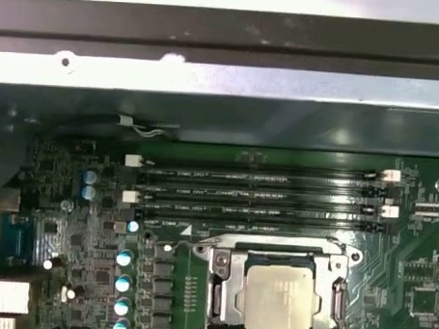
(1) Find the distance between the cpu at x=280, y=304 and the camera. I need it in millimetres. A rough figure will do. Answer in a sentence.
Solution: In camera coordinates, the cpu at x=280, y=304 has a depth of 219 mm.
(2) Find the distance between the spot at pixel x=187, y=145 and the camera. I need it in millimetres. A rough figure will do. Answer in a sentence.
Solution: In camera coordinates, the spot at pixel x=187, y=145 has a depth of 227 mm.
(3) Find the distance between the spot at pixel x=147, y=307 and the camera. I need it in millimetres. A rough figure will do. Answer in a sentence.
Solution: In camera coordinates, the spot at pixel x=147, y=307 has a depth of 222 mm.
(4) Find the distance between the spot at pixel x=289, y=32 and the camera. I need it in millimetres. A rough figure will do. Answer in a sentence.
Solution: In camera coordinates, the spot at pixel x=289, y=32 has a depth of 84 mm.
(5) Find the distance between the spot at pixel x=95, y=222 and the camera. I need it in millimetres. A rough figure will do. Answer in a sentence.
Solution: In camera coordinates, the spot at pixel x=95, y=222 has a depth of 225 mm.
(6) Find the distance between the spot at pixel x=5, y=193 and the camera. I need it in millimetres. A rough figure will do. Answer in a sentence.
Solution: In camera coordinates, the spot at pixel x=5, y=193 has a depth of 199 mm.
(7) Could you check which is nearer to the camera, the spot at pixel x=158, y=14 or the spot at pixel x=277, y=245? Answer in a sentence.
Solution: In the comparison between the spot at pixel x=158, y=14 and the spot at pixel x=277, y=245, the closer to the camera is the spot at pixel x=158, y=14.
